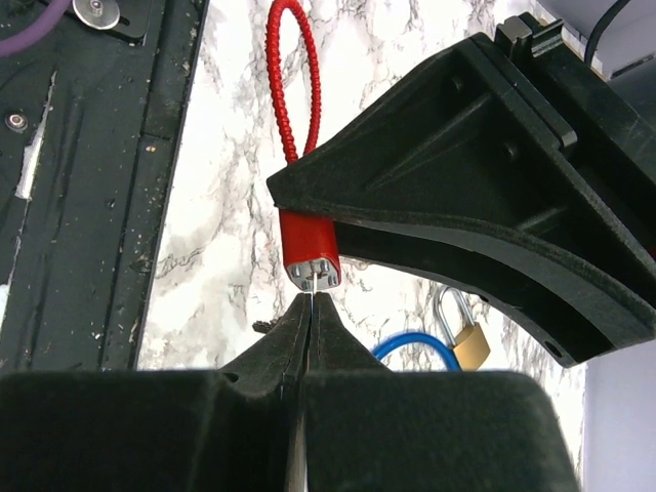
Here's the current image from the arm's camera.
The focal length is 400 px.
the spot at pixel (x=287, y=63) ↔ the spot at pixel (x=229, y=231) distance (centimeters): 17.2
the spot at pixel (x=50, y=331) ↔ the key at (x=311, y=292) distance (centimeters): 23.5
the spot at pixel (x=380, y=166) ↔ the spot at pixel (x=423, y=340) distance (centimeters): 36.1
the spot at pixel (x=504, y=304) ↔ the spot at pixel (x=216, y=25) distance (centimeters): 33.3
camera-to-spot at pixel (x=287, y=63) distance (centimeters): 38.1
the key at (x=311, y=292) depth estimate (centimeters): 13.8
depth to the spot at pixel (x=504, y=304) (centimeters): 14.7
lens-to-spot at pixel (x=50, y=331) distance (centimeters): 27.4
